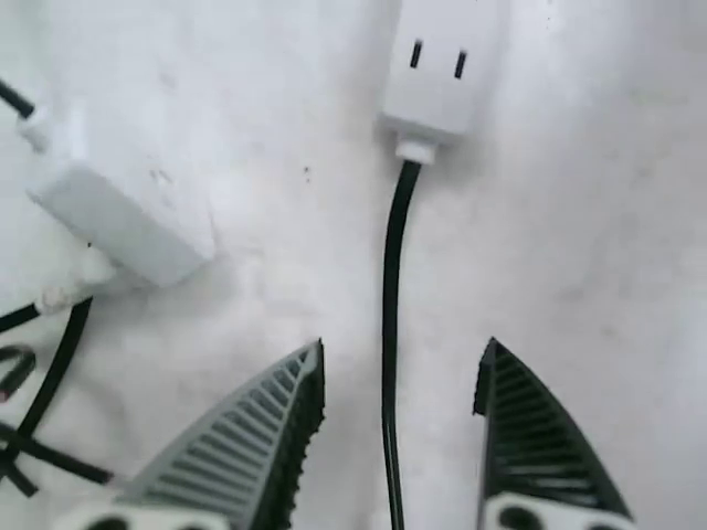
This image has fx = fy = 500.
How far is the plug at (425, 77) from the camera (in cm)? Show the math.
Actual size ≈ 2.3 cm
Edges: (389, 72), (472, 84)
Size in pixels = sqrt((472 - 389)^2 + (84 - 72)^2) = 84 px
Distance = focal length * actual size / size in pixels = 500 * 2.3 / 84 = 13.7 cm
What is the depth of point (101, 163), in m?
0.120
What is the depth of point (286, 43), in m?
0.157
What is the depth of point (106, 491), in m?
0.183
